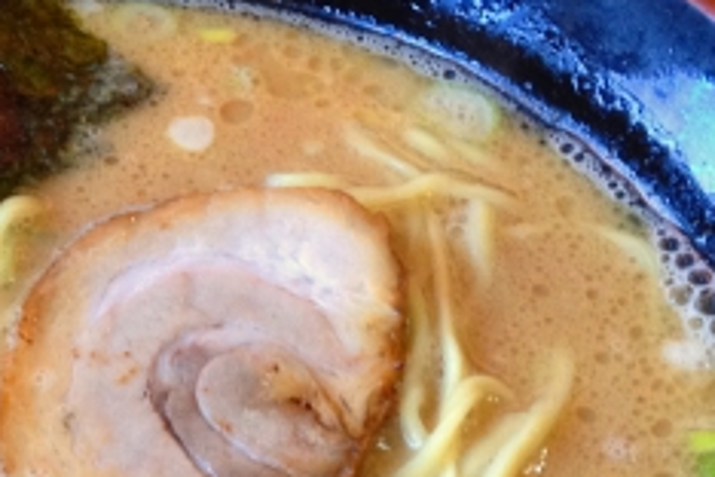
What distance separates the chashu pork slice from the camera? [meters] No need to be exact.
approximately 0.33 m
